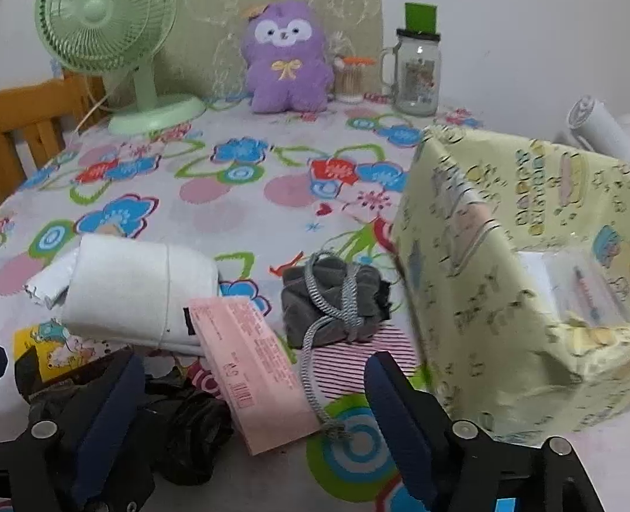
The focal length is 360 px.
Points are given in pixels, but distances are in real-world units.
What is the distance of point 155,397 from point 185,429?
0.021 meters

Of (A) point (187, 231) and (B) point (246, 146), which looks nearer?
(A) point (187, 231)

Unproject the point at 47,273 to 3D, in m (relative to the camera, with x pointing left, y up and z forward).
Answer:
(0.193, -0.013, 0.209)

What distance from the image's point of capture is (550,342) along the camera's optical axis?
0.281 feet

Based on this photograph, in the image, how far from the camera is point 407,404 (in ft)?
0.287

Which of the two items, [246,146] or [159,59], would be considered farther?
[159,59]

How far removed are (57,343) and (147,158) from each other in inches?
12.38

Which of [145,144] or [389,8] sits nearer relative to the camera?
[145,144]

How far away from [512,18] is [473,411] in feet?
2.517

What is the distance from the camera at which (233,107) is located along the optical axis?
1.874 feet

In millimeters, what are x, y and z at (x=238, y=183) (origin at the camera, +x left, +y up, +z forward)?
(75, 72, 347)

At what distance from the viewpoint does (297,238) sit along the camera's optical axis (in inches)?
10.96

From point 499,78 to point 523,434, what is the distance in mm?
738

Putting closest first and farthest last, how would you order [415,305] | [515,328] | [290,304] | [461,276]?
[515,328]
[461,276]
[290,304]
[415,305]

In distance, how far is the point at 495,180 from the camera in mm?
211

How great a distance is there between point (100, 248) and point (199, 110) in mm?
433

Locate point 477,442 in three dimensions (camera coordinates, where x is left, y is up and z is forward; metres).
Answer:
(-0.040, -0.042, 0.070)

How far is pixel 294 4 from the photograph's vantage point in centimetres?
51.9

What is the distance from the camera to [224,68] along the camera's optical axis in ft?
1.981

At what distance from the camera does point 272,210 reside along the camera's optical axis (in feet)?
1.012

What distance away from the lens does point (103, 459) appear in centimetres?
6.6

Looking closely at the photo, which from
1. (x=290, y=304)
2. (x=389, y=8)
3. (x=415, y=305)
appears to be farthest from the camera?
(x=389, y=8)

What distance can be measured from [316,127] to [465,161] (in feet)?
1.016
